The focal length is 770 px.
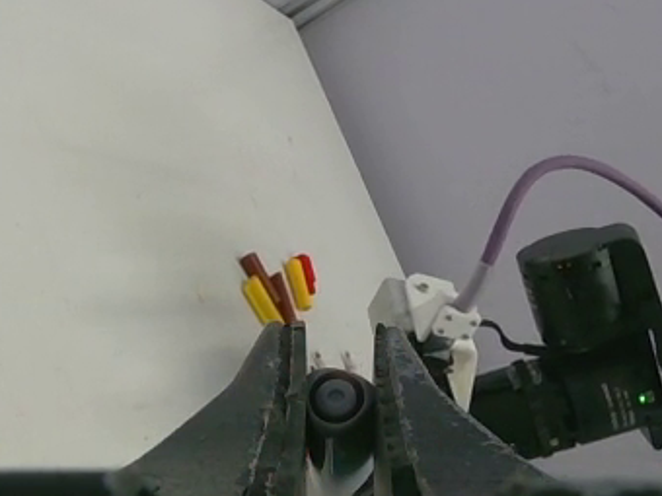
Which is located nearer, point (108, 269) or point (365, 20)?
point (108, 269)

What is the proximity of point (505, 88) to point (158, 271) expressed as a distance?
547mm

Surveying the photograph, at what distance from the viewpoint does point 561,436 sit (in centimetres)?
43.0

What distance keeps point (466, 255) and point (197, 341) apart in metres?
0.48

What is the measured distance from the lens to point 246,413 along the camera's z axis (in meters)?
0.10

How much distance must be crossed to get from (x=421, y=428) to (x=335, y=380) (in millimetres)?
31

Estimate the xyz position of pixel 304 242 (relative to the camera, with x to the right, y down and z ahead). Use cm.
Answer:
(-2.3, -0.5, 67.2)

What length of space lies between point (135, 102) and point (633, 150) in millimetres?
538

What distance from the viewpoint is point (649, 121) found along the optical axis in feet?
2.64

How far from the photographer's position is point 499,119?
0.88 metres

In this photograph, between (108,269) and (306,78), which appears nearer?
(108,269)

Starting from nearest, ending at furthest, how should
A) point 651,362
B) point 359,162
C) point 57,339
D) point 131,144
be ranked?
point 57,339
point 651,362
point 131,144
point 359,162

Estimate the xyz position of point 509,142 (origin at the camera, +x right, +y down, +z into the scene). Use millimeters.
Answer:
(204, -120, 870)

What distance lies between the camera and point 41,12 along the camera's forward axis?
1.590ft

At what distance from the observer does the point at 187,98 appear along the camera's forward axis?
605mm

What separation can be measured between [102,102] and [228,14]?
31.0 cm

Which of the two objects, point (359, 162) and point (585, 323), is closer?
point (585, 323)

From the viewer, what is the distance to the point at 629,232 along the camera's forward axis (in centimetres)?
41.2

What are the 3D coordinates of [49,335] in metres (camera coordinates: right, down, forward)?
(-0.134, 0.042, 0.367)

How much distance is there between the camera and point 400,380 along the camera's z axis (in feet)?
0.36

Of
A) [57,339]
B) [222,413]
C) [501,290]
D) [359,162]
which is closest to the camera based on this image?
[222,413]

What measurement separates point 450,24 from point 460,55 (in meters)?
0.04

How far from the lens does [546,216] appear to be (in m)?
0.85
